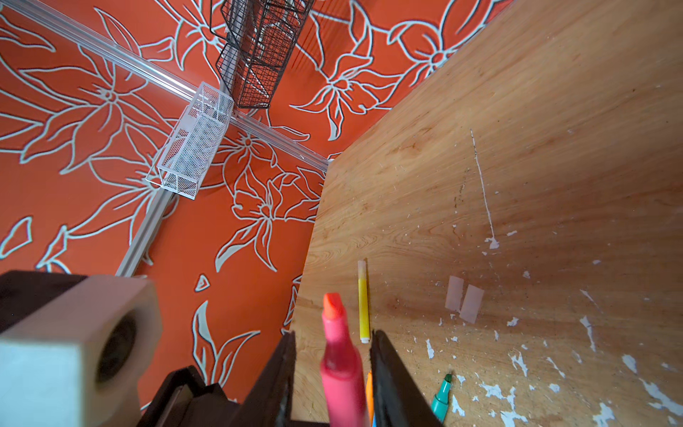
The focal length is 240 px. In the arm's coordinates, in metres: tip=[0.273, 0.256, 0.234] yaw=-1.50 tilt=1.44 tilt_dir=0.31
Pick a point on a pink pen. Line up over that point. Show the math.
Pink pen: pixel (347, 399)
Going straight down, the gripper lands at: (599, 404)
Error right in the image ≈ 0.009 m, after correcting for the viewing angle (in raw pixels, the point is left of the landing spot)
Error up in the image ≈ -0.019 m, after correcting for the viewing angle (in raw pixels, the point is above the landing spot)
Image right, in the arm's axes = (cos(yaw), sin(yaw)) = (cos(-1.50), sin(-1.50)) = (0.071, -0.997)
Image up, in the arm's axes = (-sin(yaw), cos(yaw)) = (0.997, 0.071)
Move = error right * image right + error up * image up = 0.009 * (0.071, -0.997) + (-0.019) * (0.997, 0.071) = (-0.018, -0.010) m
New position = tip + move = (0.273, 0.256) + (-0.018, -0.010) = (0.255, 0.246) m
Length of the move = sqrt((-0.018)^2 + (-0.010)^2) = 0.021 m
Lined up before the move (within 0.02 m)? 0.021 >= 0.02, so no
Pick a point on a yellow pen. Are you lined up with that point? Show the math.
Yellow pen: pixel (364, 317)
Going straight down, the gripper lands at: (599, 404)
Error right in the image ≈ -0.231 m
Error up in the image ≈ 0.145 m
Image right, in the arm's axes = (cos(yaw), sin(yaw)) = (cos(-1.50), sin(-1.50)) = (0.071, -0.997)
Image up, in the arm's axes = (-sin(yaw), cos(yaw)) = (0.997, 0.071)
Move = error right * image right + error up * image up = -0.231 * (0.071, -0.997) + 0.145 * (0.997, 0.071) = (0.128, 0.241) m
New position = tip + move = (0.273, 0.256) + (0.128, 0.241) = (0.401, 0.497) m
Length of the move = sqrt(0.128^2 + 0.241^2) = 0.273 m
Lined up (within 0.02 m)? 0.273 >= 0.02, so no
